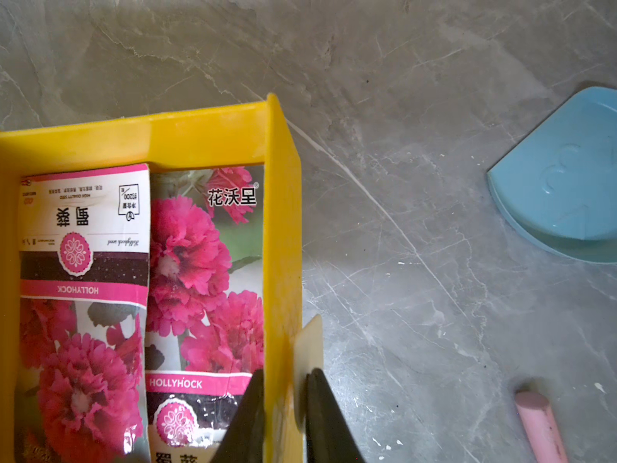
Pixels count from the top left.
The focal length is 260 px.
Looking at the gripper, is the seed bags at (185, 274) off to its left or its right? left
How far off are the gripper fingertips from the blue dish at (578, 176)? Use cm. 34.4
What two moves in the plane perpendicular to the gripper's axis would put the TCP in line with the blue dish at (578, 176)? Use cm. right 28.7, then up 2.1
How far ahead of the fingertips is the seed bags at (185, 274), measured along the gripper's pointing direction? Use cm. 6.7
